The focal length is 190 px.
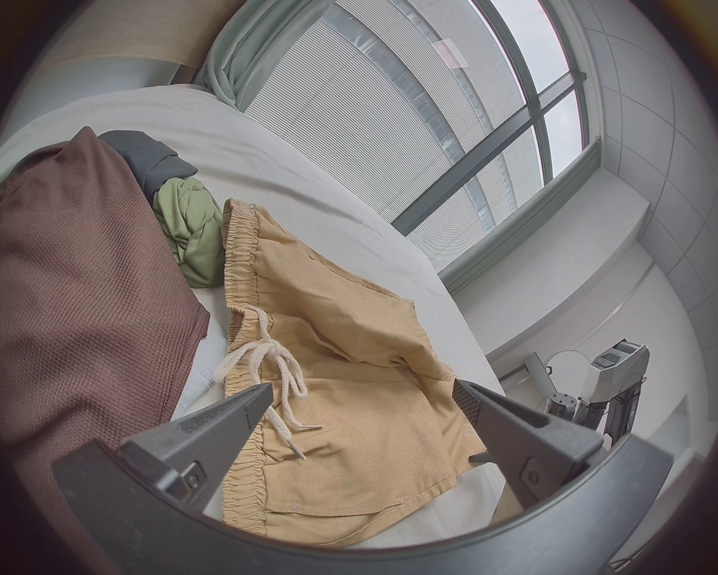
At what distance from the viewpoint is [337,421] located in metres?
0.167

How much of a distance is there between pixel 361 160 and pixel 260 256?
1.188 metres

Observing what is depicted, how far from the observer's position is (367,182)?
1186 millimetres

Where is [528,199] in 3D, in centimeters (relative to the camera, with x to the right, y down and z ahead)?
(166.2, -86.4, 141.0)

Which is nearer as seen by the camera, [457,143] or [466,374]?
[466,374]

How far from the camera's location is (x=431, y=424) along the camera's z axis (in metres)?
0.238

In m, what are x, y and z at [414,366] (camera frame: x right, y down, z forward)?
(0.087, 0.124, 0.287)

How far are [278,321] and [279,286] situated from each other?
31mm

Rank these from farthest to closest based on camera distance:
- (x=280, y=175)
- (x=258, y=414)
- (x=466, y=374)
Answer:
(x=466, y=374)
(x=280, y=175)
(x=258, y=414)

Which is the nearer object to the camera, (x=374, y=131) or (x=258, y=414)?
(x=258, y=414)

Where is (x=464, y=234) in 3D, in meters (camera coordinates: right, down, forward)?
(0.986, -0.496, 1.643)

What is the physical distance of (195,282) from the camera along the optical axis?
0.151 m

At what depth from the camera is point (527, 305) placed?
1537mm

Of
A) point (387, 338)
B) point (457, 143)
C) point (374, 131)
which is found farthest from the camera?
point (457, 143)

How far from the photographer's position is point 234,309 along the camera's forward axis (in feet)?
0.467

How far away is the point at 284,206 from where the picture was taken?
366 mm

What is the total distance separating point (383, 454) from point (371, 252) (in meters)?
0.499

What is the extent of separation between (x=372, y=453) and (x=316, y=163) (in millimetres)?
1262

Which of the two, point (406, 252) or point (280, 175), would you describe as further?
point (406, 252)

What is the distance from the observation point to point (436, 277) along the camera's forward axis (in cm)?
135.2

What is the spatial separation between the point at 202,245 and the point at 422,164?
1.435 meters

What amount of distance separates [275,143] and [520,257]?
230.9 centimetres

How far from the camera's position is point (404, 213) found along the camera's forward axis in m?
1.450
